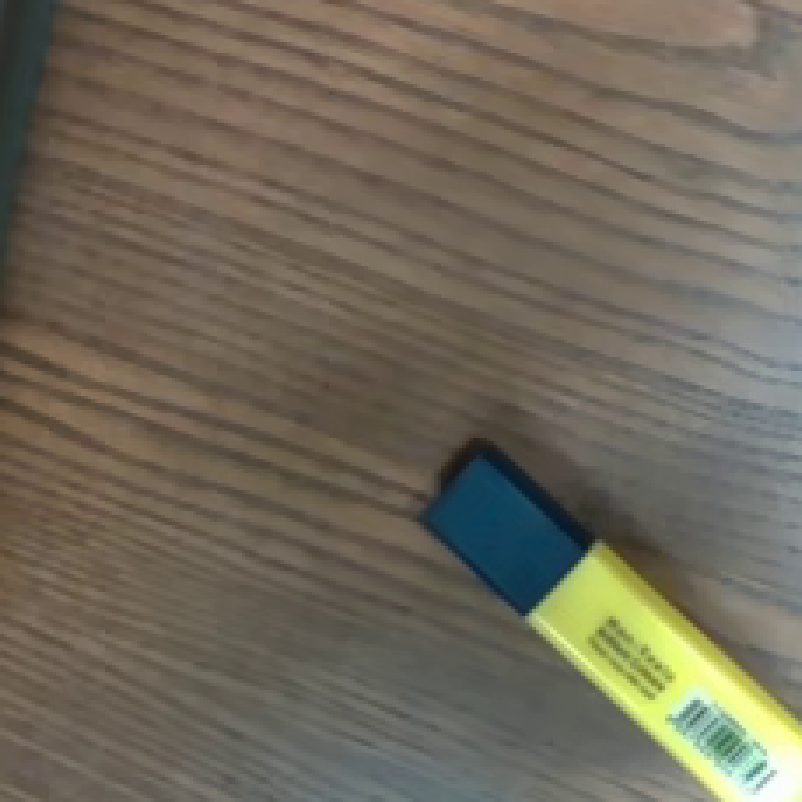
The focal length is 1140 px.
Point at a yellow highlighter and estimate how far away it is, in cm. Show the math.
Pixel: (541, 562)
Edges: (599, 688), (675, 606)
Size in the image = √((675 − 599)² + (688 − 606)²) = 112 px
Actual size ≈ 2.5 cm
Depth = focal length × actual size ÷ size in the image = 1140 × 2.5 ÷ 112 = 25.4 cm
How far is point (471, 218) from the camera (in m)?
0.26
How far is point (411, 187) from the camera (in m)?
0.26
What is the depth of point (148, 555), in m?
0.28
